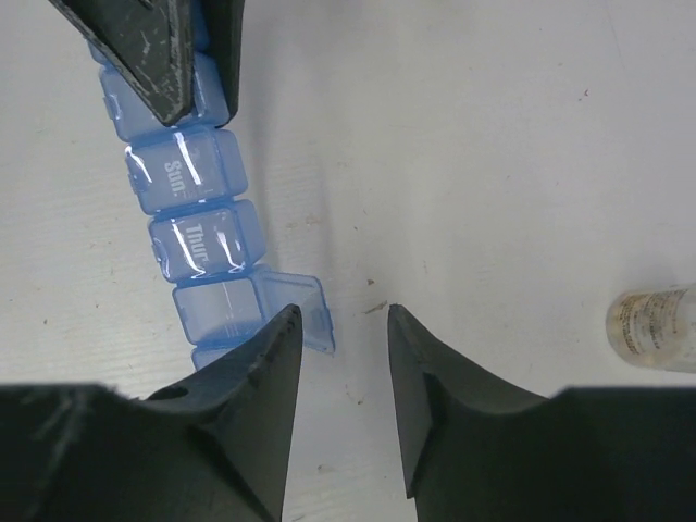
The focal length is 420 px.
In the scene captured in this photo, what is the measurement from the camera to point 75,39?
0.887 ft

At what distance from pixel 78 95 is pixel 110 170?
5.5 centimetres

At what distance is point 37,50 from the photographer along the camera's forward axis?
267 millimetres

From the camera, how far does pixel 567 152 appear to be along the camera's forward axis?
291 mm

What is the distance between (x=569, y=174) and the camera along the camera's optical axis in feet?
0.947

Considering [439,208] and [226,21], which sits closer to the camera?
[226,21]

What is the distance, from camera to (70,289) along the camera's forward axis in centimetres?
24.6

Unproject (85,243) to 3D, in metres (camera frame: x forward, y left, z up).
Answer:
(0.251, 0.158, 0.013)

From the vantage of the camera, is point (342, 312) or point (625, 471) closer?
point (625, 471)

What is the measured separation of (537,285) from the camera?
0.273 meters

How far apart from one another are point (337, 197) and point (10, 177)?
0.198 m

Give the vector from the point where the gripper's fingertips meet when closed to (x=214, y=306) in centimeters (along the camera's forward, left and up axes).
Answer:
(1.9, 5.2, 0.1)

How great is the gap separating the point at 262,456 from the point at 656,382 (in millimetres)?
287

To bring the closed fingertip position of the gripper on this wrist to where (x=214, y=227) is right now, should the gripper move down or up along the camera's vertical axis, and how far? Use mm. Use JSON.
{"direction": "up", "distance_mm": 31}

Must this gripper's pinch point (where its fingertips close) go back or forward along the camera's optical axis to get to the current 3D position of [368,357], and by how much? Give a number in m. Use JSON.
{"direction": "forward", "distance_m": 0.106}

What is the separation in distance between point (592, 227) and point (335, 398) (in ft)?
0.669

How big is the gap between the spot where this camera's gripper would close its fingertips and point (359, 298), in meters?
0.112

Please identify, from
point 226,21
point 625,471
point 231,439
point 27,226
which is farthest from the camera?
point 27,226

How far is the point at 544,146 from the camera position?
0.291 meters

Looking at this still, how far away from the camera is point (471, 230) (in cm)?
27.5

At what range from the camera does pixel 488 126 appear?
0.289m

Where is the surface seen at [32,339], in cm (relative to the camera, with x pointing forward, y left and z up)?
(23.9, 18.2, -4.3)

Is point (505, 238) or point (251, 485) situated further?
point (505, 238)

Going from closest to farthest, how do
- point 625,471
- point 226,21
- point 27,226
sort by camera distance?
point 625,471 < point 226,21 < point 27,226

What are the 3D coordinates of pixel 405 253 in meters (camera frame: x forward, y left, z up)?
(0.268, -0.035, 0.006)

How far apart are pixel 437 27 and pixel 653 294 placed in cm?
22.5
